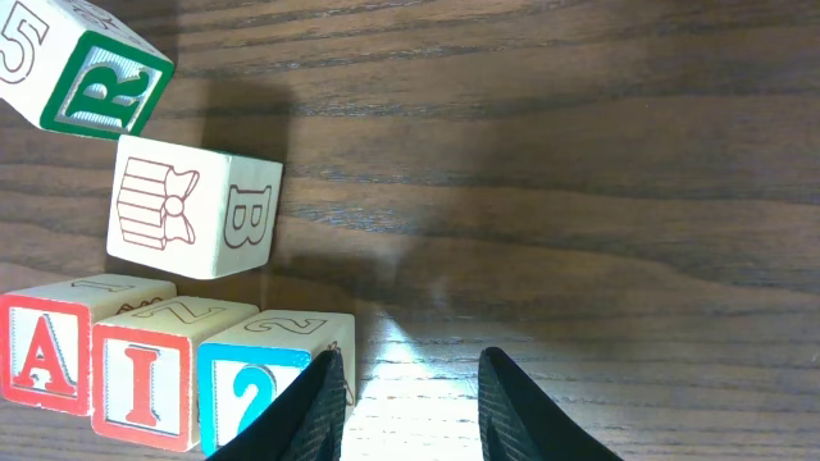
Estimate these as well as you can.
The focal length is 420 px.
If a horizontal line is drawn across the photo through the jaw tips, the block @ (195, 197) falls above it.
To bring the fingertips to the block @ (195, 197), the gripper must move 48 mm to the left, 39 mm up and 16 mm forward.
